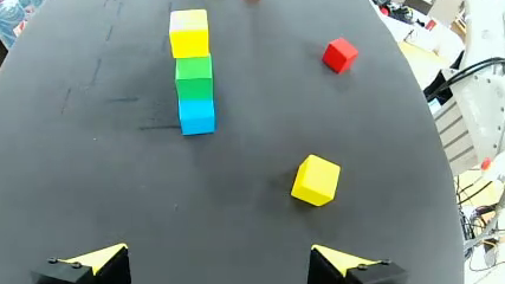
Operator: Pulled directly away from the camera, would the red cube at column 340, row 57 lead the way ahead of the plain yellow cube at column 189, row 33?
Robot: yes
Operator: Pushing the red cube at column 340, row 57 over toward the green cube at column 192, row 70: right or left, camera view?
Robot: left
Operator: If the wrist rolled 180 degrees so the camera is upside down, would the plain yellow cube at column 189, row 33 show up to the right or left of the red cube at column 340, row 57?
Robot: right
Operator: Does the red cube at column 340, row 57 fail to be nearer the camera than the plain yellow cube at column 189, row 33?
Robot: yes
